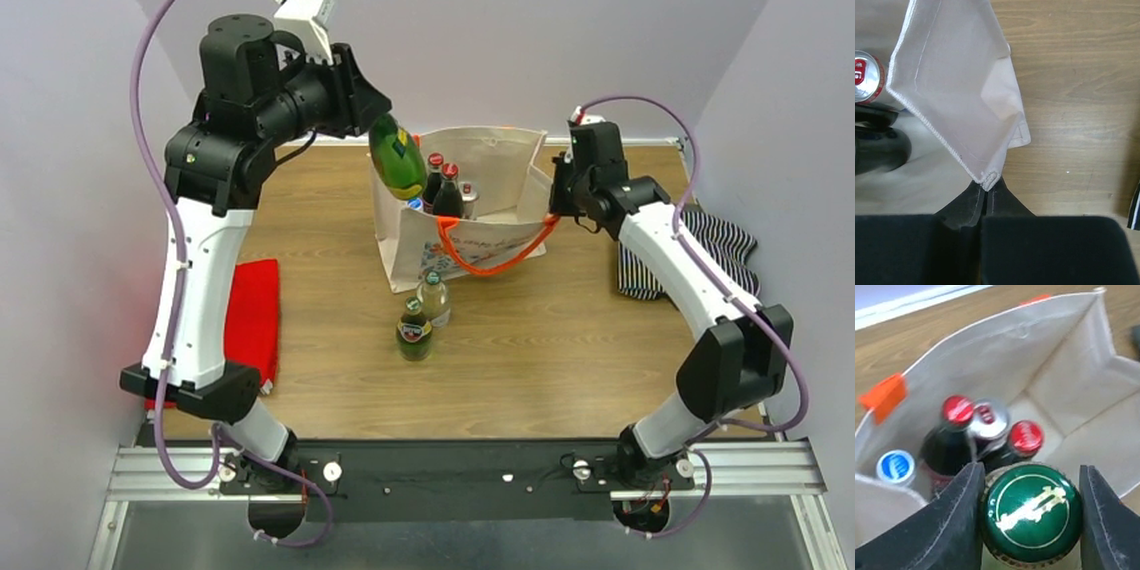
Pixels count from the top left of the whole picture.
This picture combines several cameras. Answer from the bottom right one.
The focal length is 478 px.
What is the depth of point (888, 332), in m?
0.703
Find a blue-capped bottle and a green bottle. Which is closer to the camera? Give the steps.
Blue-capped bottle: at (895, 468), depth ≈ 40.7 cm
Green bottle: at (1031, 514), depth ≈ 9.9 cm
Depths: 9.9 < 40.7
Closer to the camera: green bottle
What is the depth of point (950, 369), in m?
0.475
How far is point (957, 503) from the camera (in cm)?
10.7
